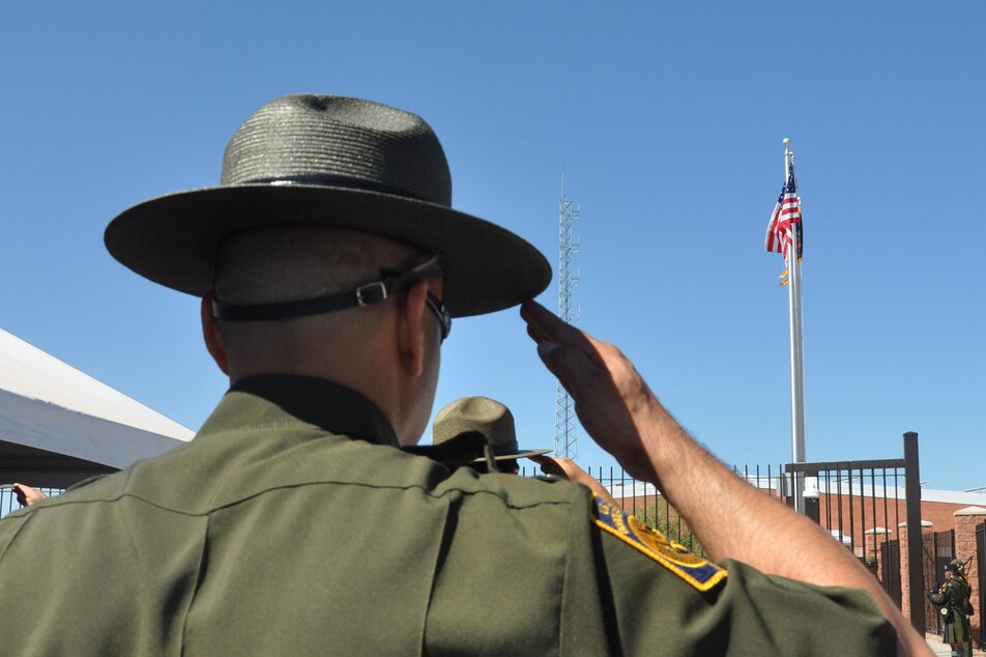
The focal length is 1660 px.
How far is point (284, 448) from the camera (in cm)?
123.5
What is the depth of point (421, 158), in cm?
135.5
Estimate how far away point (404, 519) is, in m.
1.16
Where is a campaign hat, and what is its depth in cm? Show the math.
Pixel: (331, 193)
Opposite edges: (125, 209), (541, 254)
Apparent size = sqrt((541 - 125)^2 + (254 - 209)^2) = 418 px
Real size: about 34.0 cm
Distance = focal length * real size / apparent size = 1660 * 34.0 / 418 = 135.0 cm
